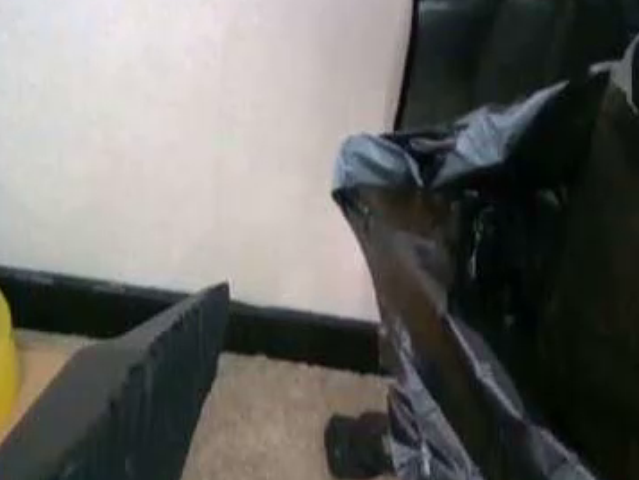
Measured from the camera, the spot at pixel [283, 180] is 21.5 in away.
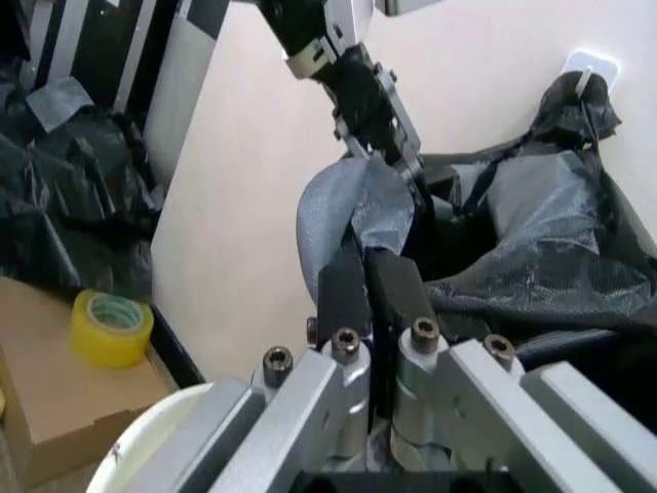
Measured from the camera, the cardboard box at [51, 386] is 18.3 in away.
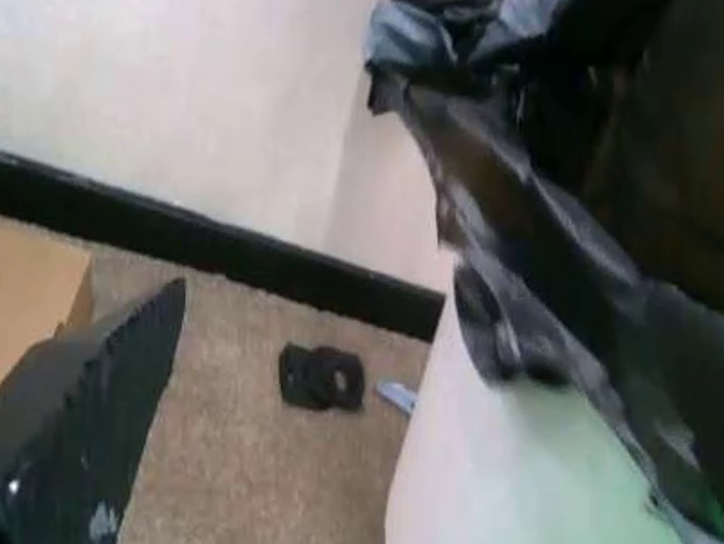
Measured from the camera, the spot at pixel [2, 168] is 21.3 in away.
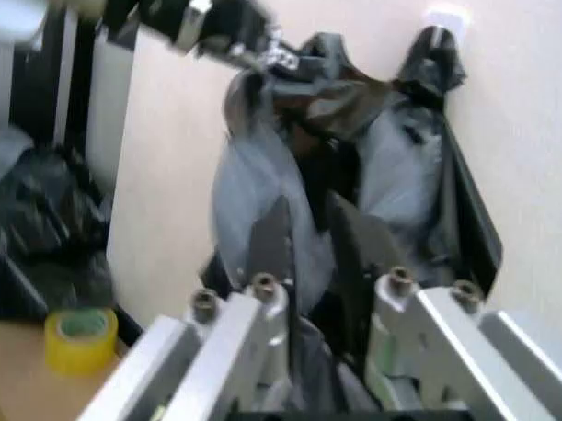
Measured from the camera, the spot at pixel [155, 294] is 26.6 in away.
